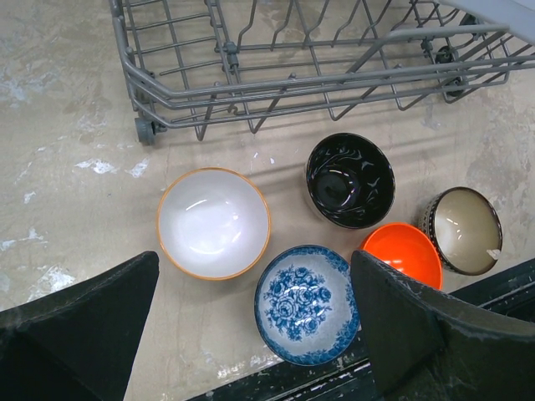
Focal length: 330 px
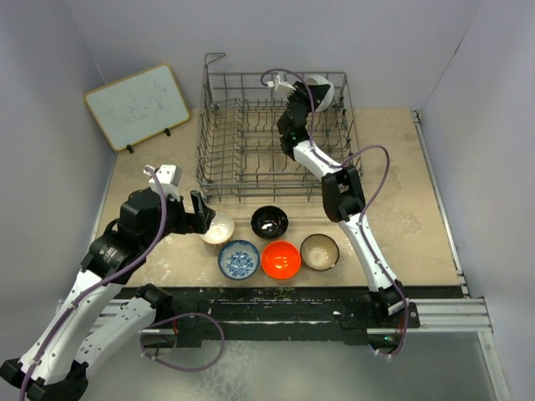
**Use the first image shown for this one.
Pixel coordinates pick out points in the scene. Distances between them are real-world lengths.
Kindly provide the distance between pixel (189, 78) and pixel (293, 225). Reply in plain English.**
Close to 22.1 cm.

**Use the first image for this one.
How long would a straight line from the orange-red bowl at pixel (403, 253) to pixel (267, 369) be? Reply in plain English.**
Roughly 21.2 cm.

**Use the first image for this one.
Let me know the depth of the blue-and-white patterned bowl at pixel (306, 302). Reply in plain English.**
Somewhere near 37.7 cm.

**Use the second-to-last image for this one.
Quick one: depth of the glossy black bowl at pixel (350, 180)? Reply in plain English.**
It's about 41.6 cm away.

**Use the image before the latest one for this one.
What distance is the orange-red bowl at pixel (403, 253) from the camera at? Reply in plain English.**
Looks like 40.1 cm.

